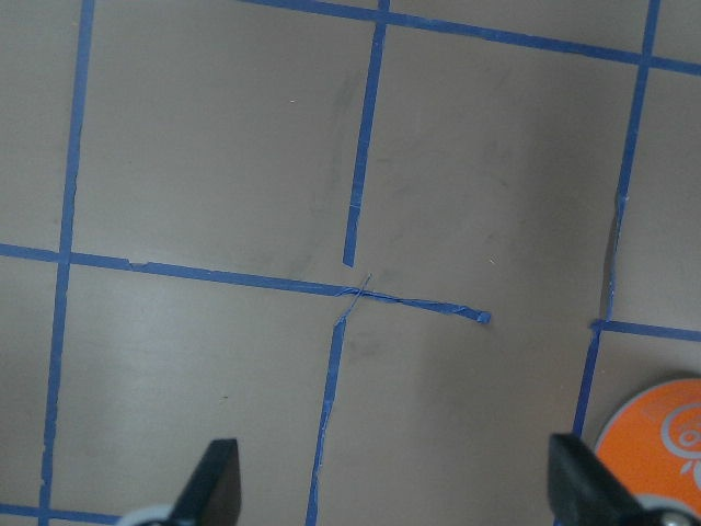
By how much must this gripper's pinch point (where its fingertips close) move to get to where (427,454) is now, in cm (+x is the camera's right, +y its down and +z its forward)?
(5.9, 12.3, 32.2)

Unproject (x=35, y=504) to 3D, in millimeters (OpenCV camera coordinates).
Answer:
(-295, 224, 469)

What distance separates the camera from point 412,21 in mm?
436

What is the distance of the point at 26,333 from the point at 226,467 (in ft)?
1.349

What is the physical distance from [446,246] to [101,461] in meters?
0.374

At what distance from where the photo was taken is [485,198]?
0.457m

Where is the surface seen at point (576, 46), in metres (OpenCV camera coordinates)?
(0.196, -0.190, 0.445)

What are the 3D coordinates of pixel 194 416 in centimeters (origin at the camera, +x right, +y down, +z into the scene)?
(-14.5, 14.1, 46.7)

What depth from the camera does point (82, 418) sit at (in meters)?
0.462

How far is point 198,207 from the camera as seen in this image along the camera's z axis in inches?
17.55

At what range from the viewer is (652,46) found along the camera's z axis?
0.447m

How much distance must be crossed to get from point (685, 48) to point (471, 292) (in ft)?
0.942

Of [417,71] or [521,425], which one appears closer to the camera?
[417,71]

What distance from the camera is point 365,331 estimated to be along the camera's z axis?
0.466 m

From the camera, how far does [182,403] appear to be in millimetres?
465

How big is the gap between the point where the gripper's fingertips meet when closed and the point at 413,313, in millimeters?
309

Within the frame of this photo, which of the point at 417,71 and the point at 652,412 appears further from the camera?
the point at 652,412

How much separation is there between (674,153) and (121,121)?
1.608ft

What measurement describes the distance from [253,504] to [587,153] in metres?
0.446

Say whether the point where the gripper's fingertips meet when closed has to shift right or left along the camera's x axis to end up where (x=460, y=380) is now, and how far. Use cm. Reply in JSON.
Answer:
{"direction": "right", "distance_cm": 8.9}

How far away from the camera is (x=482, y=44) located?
0.441m

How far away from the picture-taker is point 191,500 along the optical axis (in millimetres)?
113

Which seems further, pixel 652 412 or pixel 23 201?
pixel 652 412

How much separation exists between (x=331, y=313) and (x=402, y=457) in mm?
154

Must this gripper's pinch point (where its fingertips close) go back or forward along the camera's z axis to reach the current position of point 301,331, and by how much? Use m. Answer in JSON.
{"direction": "forward", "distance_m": 0.303}
